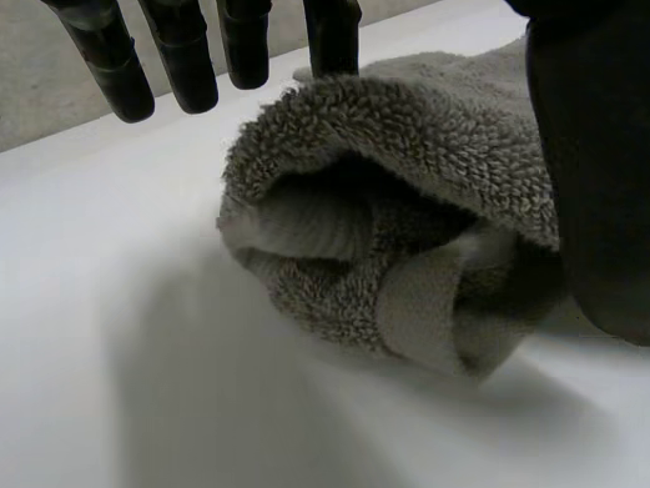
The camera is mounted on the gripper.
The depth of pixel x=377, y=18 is 68.5 cm.
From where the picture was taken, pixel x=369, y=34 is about 62.3 cm away.
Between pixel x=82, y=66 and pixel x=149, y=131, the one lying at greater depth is pixel x=82, y=66.
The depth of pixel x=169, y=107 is 51.1 cm.
